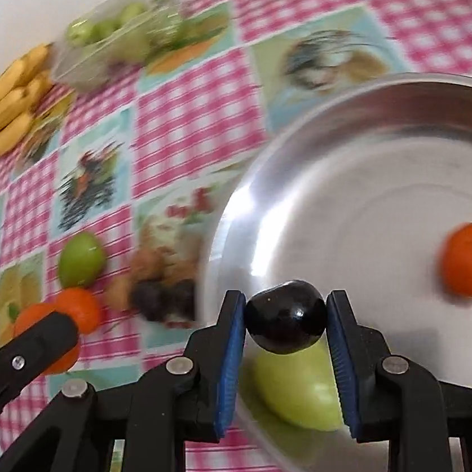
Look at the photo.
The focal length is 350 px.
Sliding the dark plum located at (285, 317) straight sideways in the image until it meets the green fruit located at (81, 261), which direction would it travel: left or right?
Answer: left
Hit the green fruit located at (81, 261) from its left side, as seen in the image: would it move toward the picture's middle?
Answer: yes
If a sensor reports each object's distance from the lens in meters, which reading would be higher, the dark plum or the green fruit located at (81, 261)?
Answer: the green fruit
